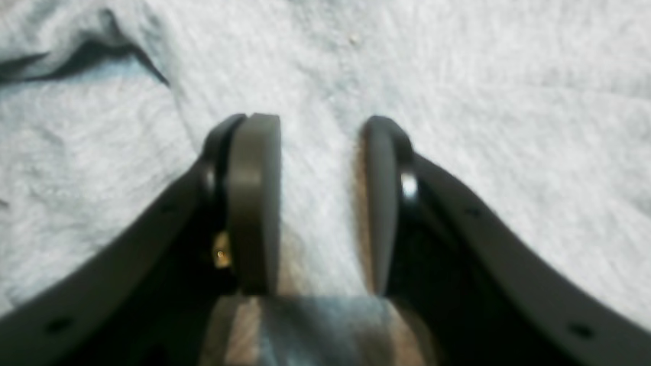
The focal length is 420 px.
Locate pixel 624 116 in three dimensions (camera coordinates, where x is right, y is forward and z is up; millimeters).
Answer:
(90, 127, 20)

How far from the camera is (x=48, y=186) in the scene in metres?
0.141

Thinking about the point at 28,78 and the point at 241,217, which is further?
the point at 28,78

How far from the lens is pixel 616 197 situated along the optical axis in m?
0.125

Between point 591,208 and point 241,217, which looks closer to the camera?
point 241,217

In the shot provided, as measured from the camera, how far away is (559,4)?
0.134 m

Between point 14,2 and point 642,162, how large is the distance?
20.4 centimetres

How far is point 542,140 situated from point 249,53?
9.2 cm

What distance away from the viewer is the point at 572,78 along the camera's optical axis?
5.16 inches

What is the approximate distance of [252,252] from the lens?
8.9 cm

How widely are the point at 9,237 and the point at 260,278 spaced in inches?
4.23

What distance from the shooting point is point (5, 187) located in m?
0.150

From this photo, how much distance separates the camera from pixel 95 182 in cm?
14.2

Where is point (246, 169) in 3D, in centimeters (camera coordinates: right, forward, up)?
(-1.7, 8.7, 0.3)

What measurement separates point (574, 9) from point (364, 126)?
8.0 cm

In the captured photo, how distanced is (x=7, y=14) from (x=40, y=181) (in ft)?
0.180

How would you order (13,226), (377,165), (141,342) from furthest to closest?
(13,226) > (377,165) > (141,342)

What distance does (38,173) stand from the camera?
0.143 meters

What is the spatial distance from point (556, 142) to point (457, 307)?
8.0cm

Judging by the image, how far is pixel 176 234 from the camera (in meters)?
0.075

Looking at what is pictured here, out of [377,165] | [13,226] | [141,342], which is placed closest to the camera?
[141,342]

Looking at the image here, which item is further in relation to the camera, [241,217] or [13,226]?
[13,226]

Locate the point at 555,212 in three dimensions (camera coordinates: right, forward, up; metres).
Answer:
(0.068, 0.126, -0.009)
